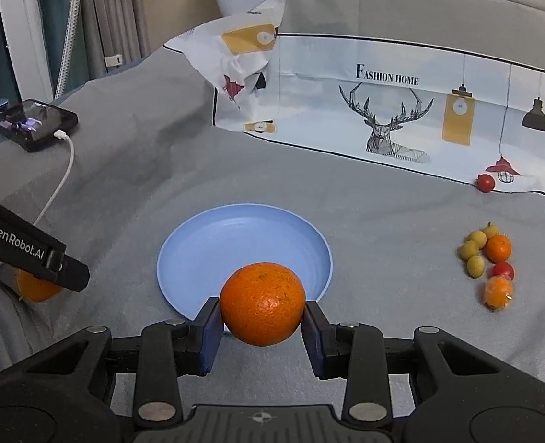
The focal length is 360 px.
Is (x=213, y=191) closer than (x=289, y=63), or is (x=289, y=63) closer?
(x=213, y=191)

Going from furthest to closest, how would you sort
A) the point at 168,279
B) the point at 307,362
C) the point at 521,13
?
the point at 521,13 > the point at 168,279 > the point at 307,362

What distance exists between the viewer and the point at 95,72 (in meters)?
0.858

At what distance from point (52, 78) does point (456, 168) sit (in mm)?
1111

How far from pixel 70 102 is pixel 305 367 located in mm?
448

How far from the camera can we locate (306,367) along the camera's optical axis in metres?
0.316

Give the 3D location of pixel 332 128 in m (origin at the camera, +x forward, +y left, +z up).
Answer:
(0.682, -0.118, 0.183)

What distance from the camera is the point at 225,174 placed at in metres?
0.568

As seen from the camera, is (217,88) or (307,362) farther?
(217,88)

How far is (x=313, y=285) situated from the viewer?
383 mm

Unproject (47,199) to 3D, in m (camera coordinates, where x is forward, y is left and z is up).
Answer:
(0.342, 0.249, 0.025)

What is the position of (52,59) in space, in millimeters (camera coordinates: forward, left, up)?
(850, 657, 488)

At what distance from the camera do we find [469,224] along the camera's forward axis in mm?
468

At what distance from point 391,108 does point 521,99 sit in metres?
0.276

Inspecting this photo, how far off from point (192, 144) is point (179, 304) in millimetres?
318

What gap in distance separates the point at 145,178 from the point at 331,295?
0.304 m

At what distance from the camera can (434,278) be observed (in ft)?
1.304

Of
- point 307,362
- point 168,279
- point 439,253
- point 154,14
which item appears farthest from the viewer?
point 154,14

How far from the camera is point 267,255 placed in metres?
0.424

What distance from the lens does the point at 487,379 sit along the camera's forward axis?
6.1 cm

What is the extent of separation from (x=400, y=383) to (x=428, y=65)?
1.890ft

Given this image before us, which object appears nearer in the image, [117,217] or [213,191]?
[117,217]

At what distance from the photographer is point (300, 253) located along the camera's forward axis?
1.394ft
